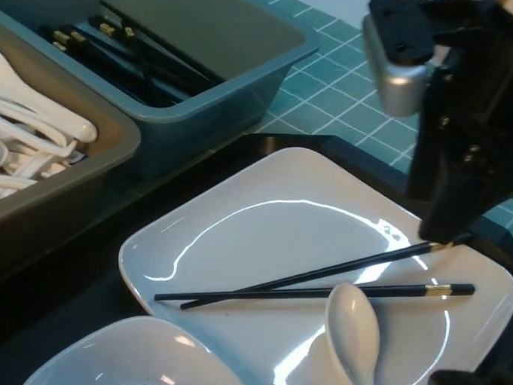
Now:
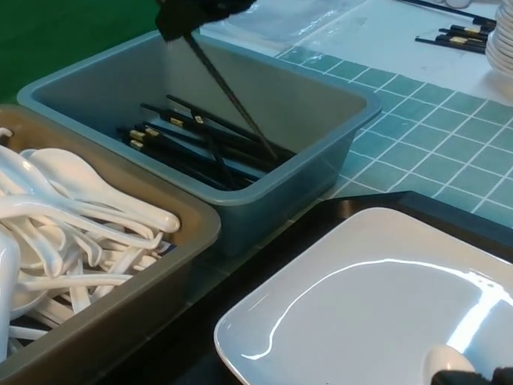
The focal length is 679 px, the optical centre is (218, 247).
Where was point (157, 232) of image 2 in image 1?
[70, 139]
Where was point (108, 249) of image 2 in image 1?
[15, 151]
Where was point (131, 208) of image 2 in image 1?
[45, 110]
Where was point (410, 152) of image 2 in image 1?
[339, 99]
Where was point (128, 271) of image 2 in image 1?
[34, 177]
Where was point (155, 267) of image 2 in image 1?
[64, 176]
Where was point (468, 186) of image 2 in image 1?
[389, 140]
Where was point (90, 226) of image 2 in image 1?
out of view
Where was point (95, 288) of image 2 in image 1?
out of view
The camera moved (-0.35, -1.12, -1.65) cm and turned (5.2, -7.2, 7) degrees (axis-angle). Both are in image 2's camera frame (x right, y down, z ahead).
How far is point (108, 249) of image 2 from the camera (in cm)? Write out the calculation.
Match in image 1: (15, 151)
Lens distortion: small
Corrected for the turn = (15, 151) rotated by (-5.2, 7.2, -7) degrees = (100, 234)
Shift in y = 234 − 249 = -15 px
Pixels from centre = 234 − 247 = -13 px
Depth = (focal length × move down − pixels from centre × move ahead) ÷ shift = (679 × (-1.12) − (-13) × (-1.65)) ÷ (-15) = (-760.48 − 21.45) ÷ (-15) = -781.93 ÷ (-15) = 52.1 cm
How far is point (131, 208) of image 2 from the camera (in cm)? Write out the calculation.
Match in image 1: (45, 110)
Lens distortion: small
Corrected for the turn = (45, 110) rotated by (-5.2, 7.2, -7) degrees = (124, 192)
Shift in y = 192 − 208 = -16 px
Pixels from centre = 192 − 247 = -55 px
Depth = (focal length × move down − pixels from centre × move ahead) ÷ shift = (679 × (-1.12) − (-55) × (-1.65)) ÷ (-16) = (-760.48 − 90.75) ÷ (-16) = -851.23 ÷ (-16) = 53.2 cm
